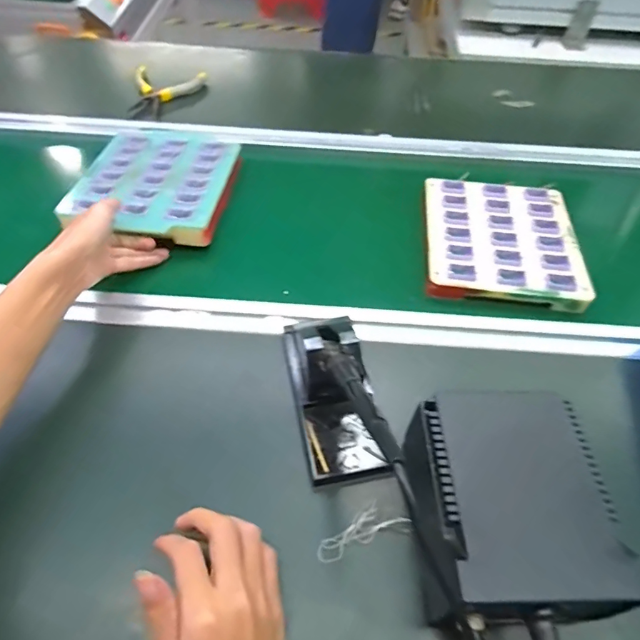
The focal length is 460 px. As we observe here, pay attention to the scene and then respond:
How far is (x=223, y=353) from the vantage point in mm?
475

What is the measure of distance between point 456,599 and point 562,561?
0.071 meters

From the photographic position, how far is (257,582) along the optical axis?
1.000 feet

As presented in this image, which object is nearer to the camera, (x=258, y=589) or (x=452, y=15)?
(x=258, y=589)

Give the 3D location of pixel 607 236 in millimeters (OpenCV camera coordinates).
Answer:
(618, -180, 998)

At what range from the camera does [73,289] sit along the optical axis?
422 millimetres

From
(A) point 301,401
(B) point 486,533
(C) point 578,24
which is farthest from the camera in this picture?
(C) point 578,24

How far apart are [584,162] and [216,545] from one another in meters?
0.711

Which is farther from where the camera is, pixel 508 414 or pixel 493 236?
pixel 493 236

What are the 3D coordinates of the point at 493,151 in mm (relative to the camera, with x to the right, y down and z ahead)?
(265, -256, 706)

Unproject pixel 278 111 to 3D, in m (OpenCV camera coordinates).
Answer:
(-0.099, -0.493, 1.098)

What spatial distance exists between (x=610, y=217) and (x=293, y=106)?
75.0cm

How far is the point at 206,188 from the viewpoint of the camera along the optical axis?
1.891 feet

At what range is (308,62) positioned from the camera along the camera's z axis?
3.440 ft

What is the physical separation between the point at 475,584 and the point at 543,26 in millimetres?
1029

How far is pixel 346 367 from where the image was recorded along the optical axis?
0.367 m

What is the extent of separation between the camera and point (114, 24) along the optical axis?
3.475 ft

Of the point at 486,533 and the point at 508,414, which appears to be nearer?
the point at 486,533

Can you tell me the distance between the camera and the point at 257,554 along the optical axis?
31.8 centimetres

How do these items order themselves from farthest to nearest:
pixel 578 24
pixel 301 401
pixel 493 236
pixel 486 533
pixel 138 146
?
pixel 578 24 → pixel 138 146 → pixel 493 236 → pixel 301 401 → pixel 486 533

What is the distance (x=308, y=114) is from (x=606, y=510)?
1.035m

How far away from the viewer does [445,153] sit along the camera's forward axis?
69.8 centimetres

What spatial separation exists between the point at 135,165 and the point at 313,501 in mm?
475
